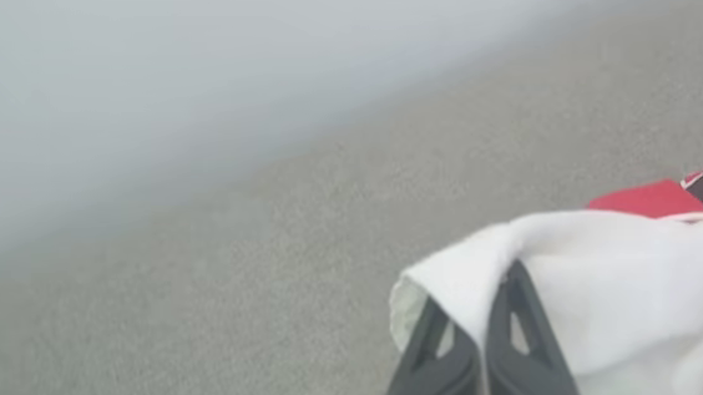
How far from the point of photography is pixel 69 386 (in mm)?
401

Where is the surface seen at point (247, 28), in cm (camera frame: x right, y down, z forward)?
(-8.8, -15.0, 58.5)

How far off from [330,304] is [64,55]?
313 mm

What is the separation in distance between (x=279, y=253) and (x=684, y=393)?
325 mm

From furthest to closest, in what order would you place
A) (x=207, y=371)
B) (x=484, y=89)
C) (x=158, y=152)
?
(x=158, y=152)
(x=484, y=89)
(x=207, y=371)

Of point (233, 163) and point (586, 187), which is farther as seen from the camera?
point (233, 163)

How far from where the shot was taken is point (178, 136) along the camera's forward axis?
62.7cm

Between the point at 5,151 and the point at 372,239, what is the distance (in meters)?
0.34

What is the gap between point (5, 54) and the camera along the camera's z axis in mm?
531

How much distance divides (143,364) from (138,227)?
12.7 centimetres

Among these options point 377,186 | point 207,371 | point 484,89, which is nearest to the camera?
point 207,371

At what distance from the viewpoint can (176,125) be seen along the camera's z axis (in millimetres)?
619

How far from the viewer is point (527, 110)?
0.48 metres

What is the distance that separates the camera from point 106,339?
0.42 m

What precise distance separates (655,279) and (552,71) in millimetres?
426

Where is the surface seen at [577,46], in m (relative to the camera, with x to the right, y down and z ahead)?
(0.202, -0.139, 0.531)

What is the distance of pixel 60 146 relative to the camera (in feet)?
1.95

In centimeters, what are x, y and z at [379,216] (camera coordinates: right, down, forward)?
(2.0, 1.3, 43.7)

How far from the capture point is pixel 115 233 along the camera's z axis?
19.55 inches

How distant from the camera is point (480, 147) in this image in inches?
18.21

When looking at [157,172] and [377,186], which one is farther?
[157,172]

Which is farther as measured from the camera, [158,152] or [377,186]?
[158,152]

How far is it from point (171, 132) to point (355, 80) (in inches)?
7.20
